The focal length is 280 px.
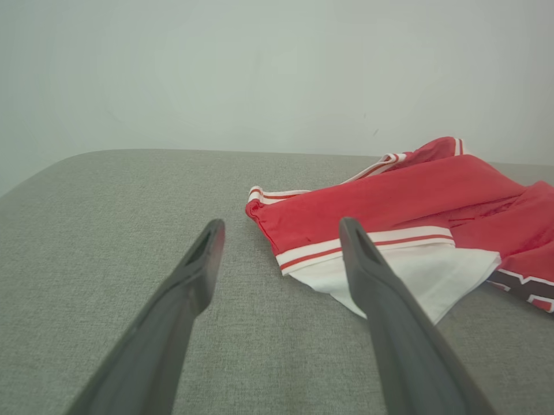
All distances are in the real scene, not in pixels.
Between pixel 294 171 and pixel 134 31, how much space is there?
44.0cm

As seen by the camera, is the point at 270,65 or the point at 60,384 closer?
the point at 60,384

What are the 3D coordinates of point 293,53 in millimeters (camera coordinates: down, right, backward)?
(-310, 34, -566)

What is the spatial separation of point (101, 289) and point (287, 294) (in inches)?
5.89

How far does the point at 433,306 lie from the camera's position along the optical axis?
0.209 metres

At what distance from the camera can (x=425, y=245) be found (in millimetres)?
244

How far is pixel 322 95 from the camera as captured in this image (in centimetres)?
60.5

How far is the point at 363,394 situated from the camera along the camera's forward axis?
0.166 metres

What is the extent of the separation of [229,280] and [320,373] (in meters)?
0.098

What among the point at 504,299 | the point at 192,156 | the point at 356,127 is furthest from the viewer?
the point at 356,127

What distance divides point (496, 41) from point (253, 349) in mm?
743

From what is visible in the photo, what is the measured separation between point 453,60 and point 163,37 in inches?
23.26

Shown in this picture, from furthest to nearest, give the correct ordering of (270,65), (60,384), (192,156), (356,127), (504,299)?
(356,127) → (270,65) → (192,156) → (504,299) → (60,384)

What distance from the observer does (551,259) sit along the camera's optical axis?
0.701 ft

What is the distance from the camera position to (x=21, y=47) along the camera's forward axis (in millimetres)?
540

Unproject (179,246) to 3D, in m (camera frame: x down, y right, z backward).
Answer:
(0.037, -0.090, -0.256)

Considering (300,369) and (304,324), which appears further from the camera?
(304,324)

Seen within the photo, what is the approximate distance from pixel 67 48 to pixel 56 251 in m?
0.510

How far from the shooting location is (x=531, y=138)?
2.139ft

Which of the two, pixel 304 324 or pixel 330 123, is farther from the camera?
pixel 330 123

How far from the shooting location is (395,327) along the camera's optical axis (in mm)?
66

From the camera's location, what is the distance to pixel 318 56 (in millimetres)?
569

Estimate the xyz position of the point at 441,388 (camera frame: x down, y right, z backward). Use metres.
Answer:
(0.036, 0.032, -0.051)
